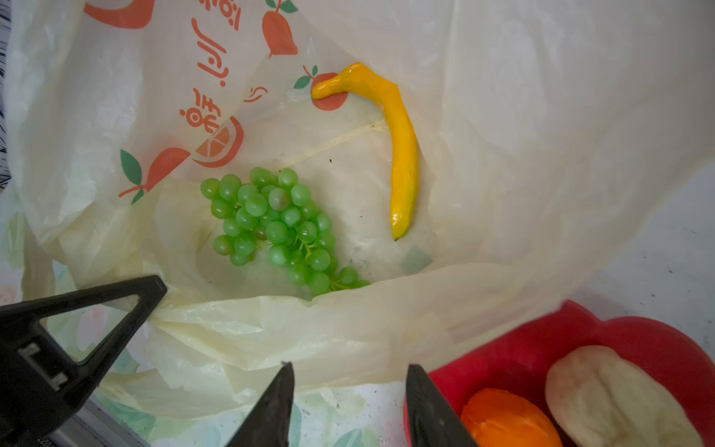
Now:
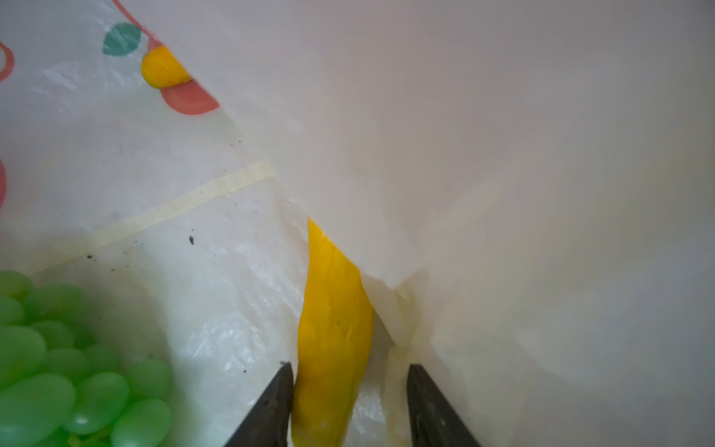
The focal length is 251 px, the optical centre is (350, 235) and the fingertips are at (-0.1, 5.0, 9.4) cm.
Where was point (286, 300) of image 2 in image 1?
[375, 184]
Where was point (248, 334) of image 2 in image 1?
[357, 196]
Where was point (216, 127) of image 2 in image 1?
[339, 114]
